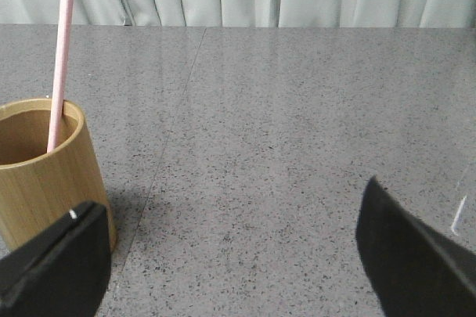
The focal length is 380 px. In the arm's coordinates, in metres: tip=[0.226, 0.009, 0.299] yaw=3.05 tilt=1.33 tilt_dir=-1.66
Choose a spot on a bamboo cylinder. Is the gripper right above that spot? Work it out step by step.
Bamboo cylinder: at (27, 185)
Going straight down, the gripper lands: below the image
Error right in the image ≈ -0.132 m
Error up in the image ≈ 0.101 m
Image right, in the arm's axes = (cos(yaw), sin(yaw)) = (cos(3.05), sin(3.05)) = (-0.996, 0.091)
Image up, in the arm's axes = (-sin(yaw), cos(yaw)) = (-0.091, -0.996)
Move = error right × image right + error up × image up = -0.132 × (-0.996, 0.091) + 0.101 × (-0.091, -0.996) = (0.122, -0.113) m
Target = tip + move = (0.226, 0.009) + (0.122, -0.113) = (0.348, -0.104) m
Length of the move = √(0.122² + (-0.113)²) = 0.166 m
Lined up (within 0.02 m)? 0.166 ≥ 0.02, so no
